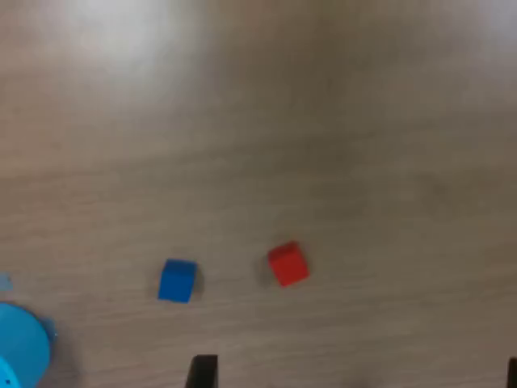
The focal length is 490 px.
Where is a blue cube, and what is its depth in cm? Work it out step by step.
Position in the image: (178, 274)
Endpoints: (174, 301), (181, 260)
Span in pixels = √((181 − 174)² + (301 − 260)²) = 42 px
Physical span ≈ 3.5 cm
Depth = focal length × physical span / span in pixels = 490 × 3.5 / 42 = 40.8 cm
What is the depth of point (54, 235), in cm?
41.3
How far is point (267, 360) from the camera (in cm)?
44.1
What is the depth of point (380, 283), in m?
0.42
